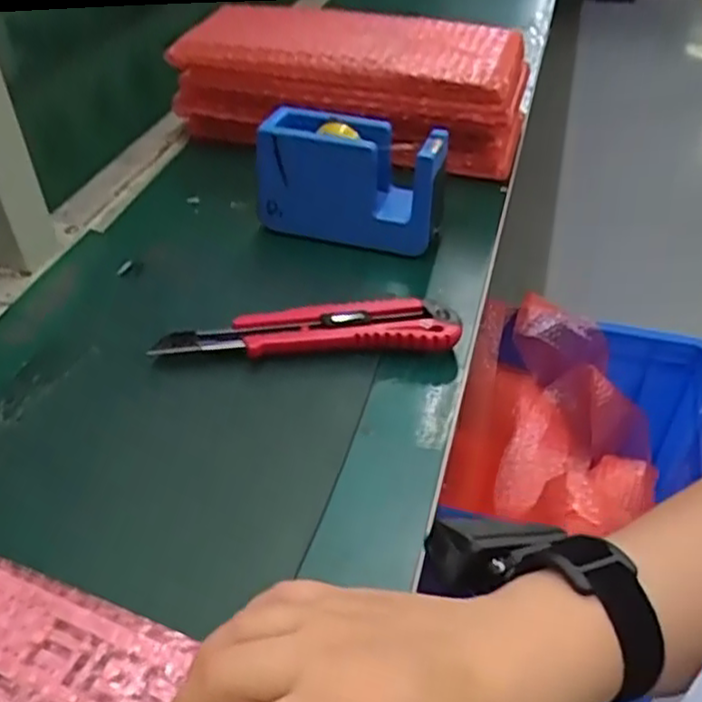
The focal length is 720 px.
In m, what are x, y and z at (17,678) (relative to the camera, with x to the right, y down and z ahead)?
(-0.133, 0.131, 0.287)

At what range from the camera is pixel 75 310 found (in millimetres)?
479

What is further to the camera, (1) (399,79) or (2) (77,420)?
(1) (399,79)

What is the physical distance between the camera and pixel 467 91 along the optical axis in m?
0.573

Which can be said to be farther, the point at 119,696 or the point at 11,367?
the point at 11,367

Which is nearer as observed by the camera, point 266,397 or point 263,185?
point 266,397

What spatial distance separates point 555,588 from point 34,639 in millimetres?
214

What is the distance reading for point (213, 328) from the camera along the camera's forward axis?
44.3 centimetres

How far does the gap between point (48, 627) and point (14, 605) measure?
0.79 inches

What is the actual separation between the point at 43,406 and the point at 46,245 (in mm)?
157

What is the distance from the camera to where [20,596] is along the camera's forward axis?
0.314 metres

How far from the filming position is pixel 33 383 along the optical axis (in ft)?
1.376

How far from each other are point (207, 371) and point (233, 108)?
31.8cm

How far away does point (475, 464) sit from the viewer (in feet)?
3.291

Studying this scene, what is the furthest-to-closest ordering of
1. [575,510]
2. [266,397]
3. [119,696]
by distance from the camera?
[575,510] → [266,397] → [119,696]

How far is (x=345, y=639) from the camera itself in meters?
0.254

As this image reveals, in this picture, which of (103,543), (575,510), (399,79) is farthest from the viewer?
(575,510)

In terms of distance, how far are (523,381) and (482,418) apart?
0.107 metres

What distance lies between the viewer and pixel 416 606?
0.919ft

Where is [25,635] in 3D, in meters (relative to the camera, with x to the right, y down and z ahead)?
(-0.136, 0.119, 0.301)

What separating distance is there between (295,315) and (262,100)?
0.905ft

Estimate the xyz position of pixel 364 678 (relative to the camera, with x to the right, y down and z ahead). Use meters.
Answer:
(0.005, 0.109, 0.238)

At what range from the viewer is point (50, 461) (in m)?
0.382
